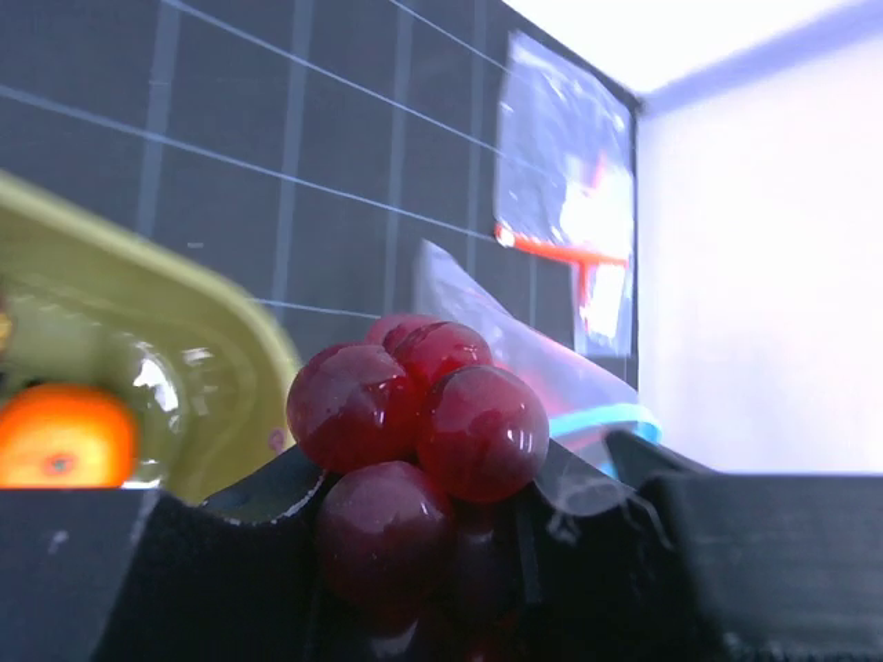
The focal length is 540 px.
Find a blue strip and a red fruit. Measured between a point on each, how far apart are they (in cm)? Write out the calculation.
Blue strip: at (850, 24), depth ≈ 67.7 cm
Red fruit: at (483, 444), depth ≈ 7.7 cm
Gap across the image ≈ 65.1 cm
Depth gap = 67.7 - 7.7 = 60.0 cm
Straight-line distance = sqrt(gap across the image^2 + depth gap^2) = sqrt(65.1^2 + 60.0^2) = 88.5 cm
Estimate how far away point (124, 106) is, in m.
0.378
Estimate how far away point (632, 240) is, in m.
0.799
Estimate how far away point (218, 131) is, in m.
0.420
